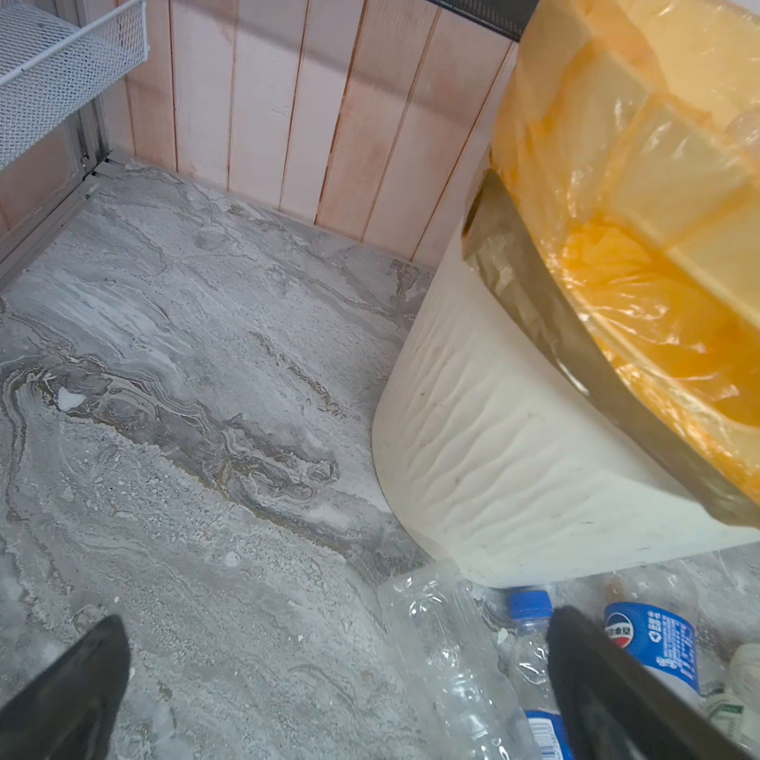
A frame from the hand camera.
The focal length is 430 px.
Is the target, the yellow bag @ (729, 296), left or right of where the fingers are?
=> right
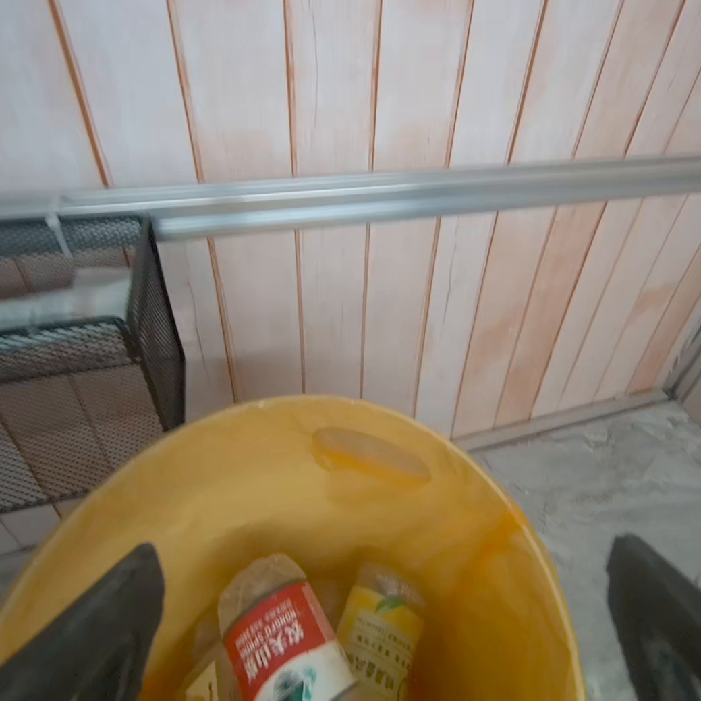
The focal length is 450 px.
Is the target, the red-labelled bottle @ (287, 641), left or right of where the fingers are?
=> left
